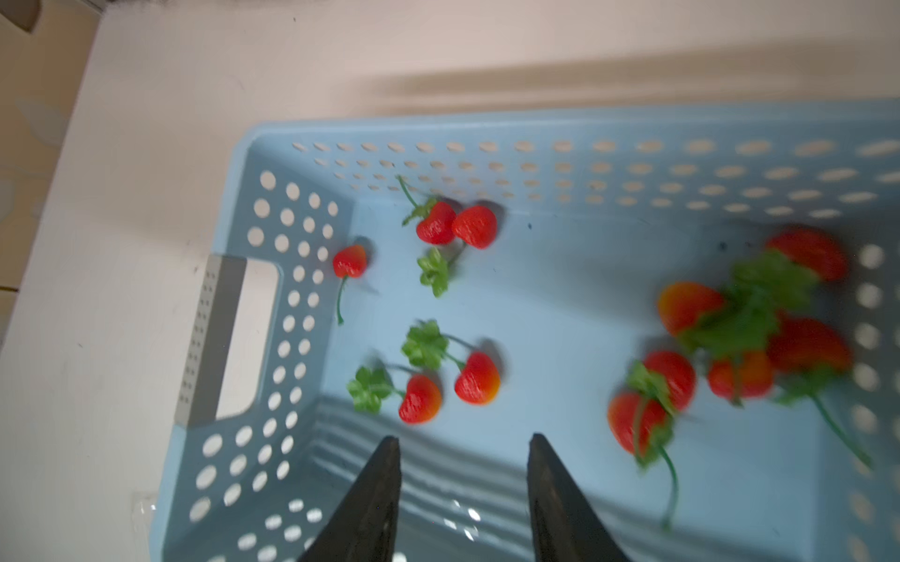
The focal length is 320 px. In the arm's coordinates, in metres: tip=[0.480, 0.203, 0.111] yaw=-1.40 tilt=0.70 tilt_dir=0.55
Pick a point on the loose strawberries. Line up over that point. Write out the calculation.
Loose strawberries: at (477, 380)
Going straight down, the gripper lands at: (503, 401)
Error right in the image ≈ -0.012 m
Error up in the image ≈ 0.012 m
Image right, in the arm's axes = (cos(yaw), sin(yaw)) = (cos(-1.40), sin(-1.40)) = (0.170, -0.985)
Image up, in the arm's axes = (-sin(yaw), cos(yaw)) = (0.985, 0.170)
Move = error right × image right + error up × image up = -0.012 × (0.170, -0.985) + 0.012 × (0.985, 0.170) = (0.010, 0.014) m
Target = tip + move = (0.480, 0.203) + (0.010, 0.014) = (0.490, 0.217) m
Distance to move = √(0.010² + 0.014²) = 0.017 m
Lined up before the move (within 0.02 m)? 0.017 < 0.02, so yes
